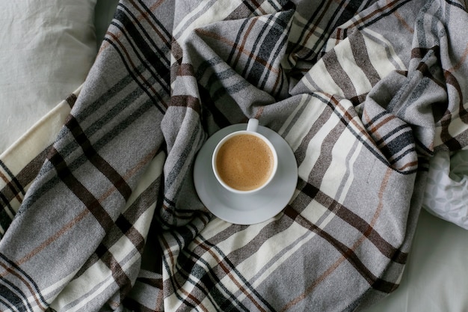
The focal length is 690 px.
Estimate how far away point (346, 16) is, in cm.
101.3
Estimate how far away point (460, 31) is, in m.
0.930
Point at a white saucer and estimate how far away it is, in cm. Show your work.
Pixel: (249, 201)
Edges: (195, 185), (297, 180)
Size in pixels = sqrt((297 - 195)^2 + (185 - 180)^2) = 102 px
True size ≈ 14.4 cm
Depth = focal length * true size / size in pixels = 690 * 14.4 / 102 = 97.4 cm
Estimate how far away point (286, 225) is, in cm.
96.6
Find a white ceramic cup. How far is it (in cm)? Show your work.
Pixel: (248, 132)
Edges: (232, 191), (258, 120)
Size in pixels = sqrt((258 - 232)^2 + (191 - 120)^2) = 76 px
True size ≈ 10.5 cm
Depth = focal length * true size / size in pixels = 690 * 10.5 / 76 = 95.3 cm
